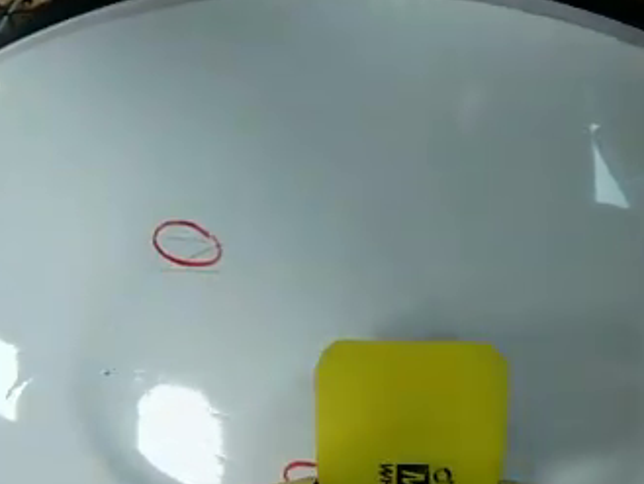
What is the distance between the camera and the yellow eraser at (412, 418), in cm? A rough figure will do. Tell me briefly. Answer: It's roughly 9 centimeters from the lens.
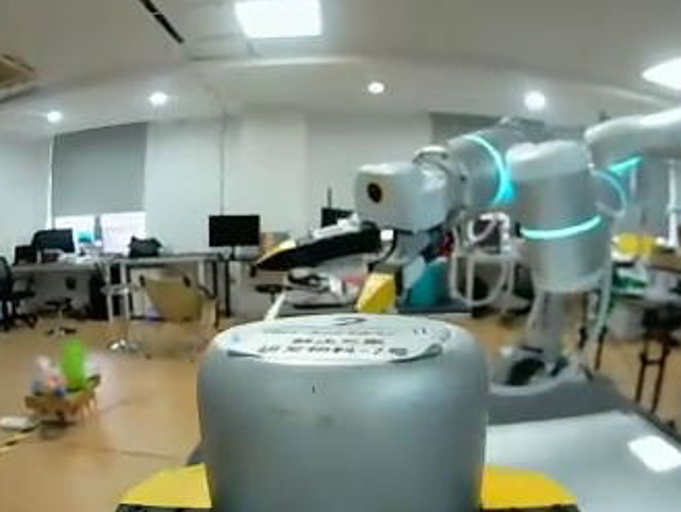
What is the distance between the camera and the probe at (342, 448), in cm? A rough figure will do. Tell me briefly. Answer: It's roughly 6 centimeters from the lens.
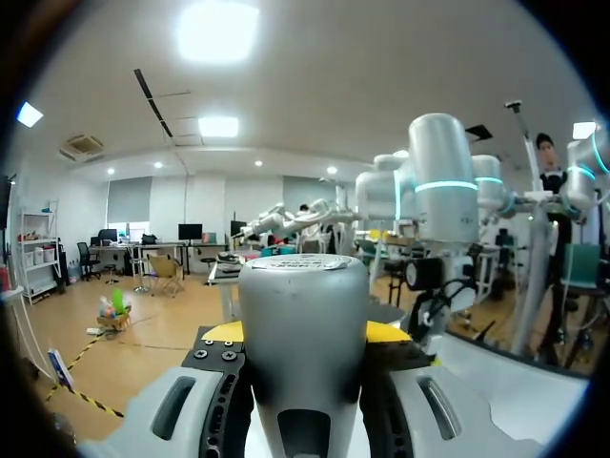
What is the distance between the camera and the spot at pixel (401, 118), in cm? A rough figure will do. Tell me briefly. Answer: It's roughly 235 centimeters from the lens.
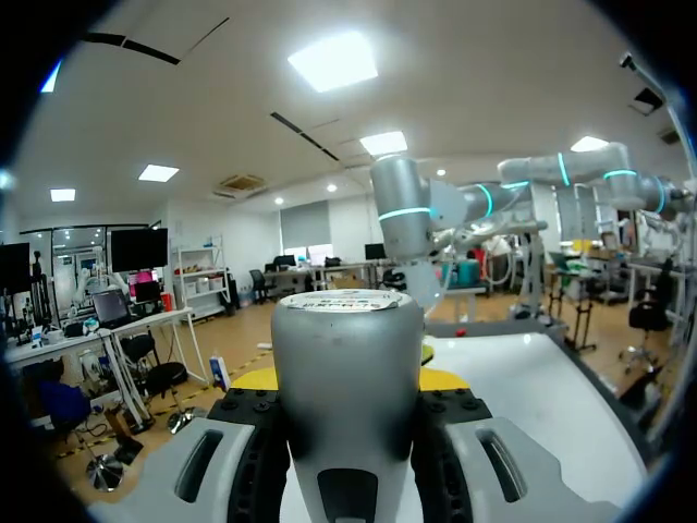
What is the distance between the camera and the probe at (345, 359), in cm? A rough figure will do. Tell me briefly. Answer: It's roughly 6 centimeters from the lens.
